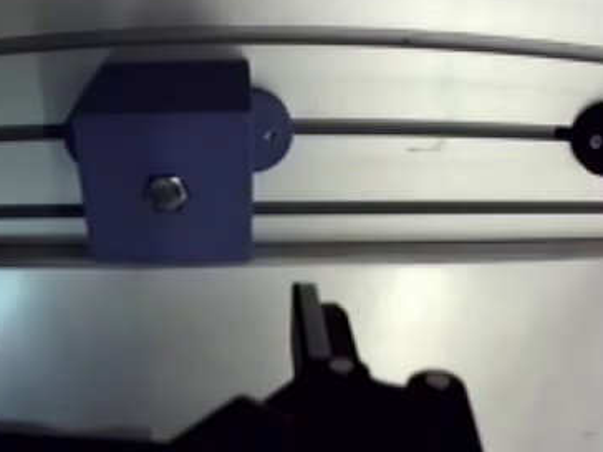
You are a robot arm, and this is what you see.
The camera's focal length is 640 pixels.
Along the viewing direction, how far away is the point at (557, 214), in centimetres? A rough figure will do. Answer: 38
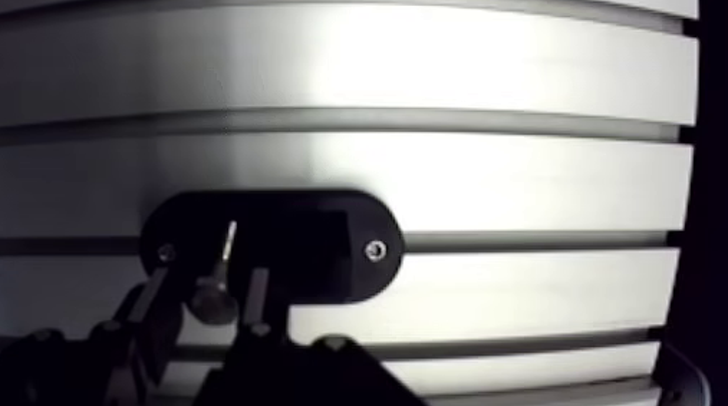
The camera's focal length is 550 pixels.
Along the viewing direction, how far away is the point at (622, 362), in centimetres? A rough figure will do. Answer: 25
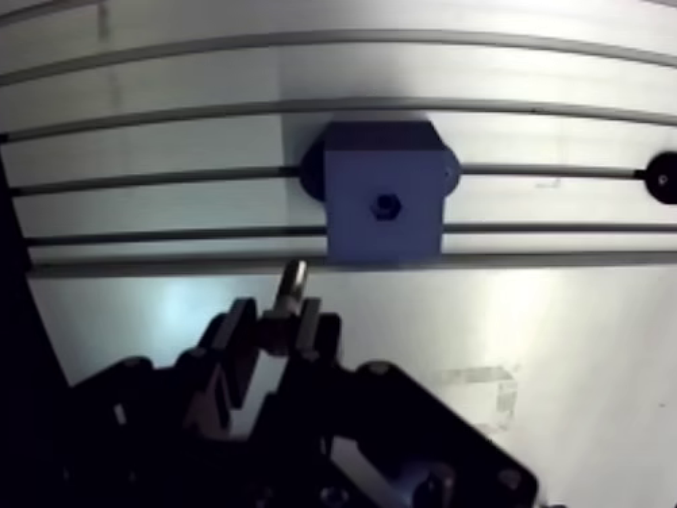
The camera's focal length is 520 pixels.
Along the viewing direction, how far away is the point at (527, 81), in centimetres? A rough figure will do. Answer: 34
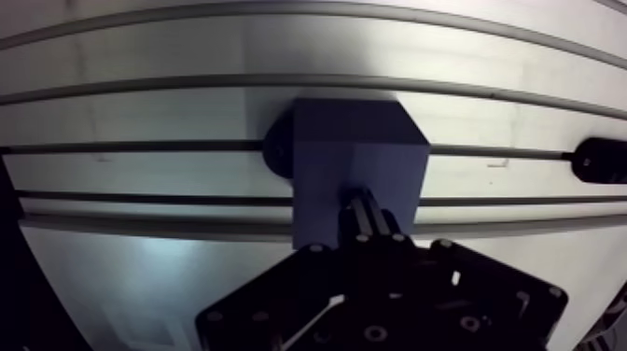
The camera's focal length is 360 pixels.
Along the viewing direction, how far away is the point at (100, 46), in centimetres? A rough figure will do. Answer: 22
